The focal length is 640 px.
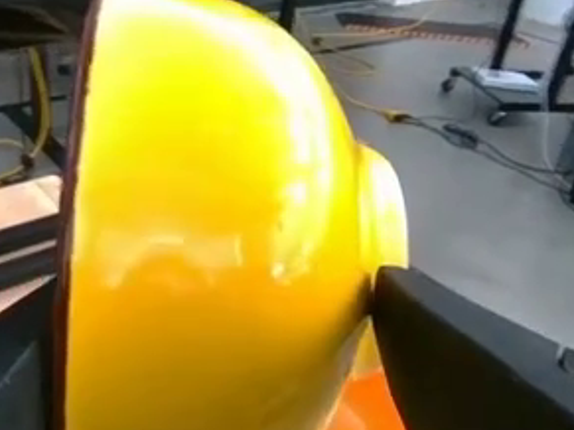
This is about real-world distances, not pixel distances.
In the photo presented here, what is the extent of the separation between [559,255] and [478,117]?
128.4 cm

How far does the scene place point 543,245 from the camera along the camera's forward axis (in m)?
2.60

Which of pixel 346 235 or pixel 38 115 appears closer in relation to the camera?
pixel 346 235

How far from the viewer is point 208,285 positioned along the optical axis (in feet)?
0.28

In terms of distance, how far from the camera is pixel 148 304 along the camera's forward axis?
0.08 m

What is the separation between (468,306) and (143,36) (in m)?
0.06

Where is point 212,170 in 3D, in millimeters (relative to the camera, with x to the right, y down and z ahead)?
(-10, -6, 86)

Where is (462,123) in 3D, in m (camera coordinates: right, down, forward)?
(0.894, -0.486, 3.519)

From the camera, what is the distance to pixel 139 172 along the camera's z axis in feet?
0.27

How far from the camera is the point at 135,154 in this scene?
8.1 cm

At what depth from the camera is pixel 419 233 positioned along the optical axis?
2513 millimetres

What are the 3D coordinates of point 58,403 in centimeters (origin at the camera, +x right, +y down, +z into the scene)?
(-2.9, 2.4, 7.8)

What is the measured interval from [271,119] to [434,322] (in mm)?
35

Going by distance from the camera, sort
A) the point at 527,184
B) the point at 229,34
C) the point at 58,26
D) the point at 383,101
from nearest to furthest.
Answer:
the point at 229,34, the point at 58,26, the point at 527,184, the point at 383,101

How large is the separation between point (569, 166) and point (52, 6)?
3267 millimetres

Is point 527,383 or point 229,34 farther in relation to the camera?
point 229,34

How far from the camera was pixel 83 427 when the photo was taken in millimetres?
79

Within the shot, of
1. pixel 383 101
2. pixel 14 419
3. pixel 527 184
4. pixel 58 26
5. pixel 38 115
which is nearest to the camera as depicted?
pixel 14 419

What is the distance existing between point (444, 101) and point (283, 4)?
1096mm

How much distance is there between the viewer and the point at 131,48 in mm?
85

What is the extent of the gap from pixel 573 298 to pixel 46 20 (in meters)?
2.42

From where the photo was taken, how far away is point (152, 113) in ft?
0.27

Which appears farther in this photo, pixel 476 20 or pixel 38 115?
pixel 476 20
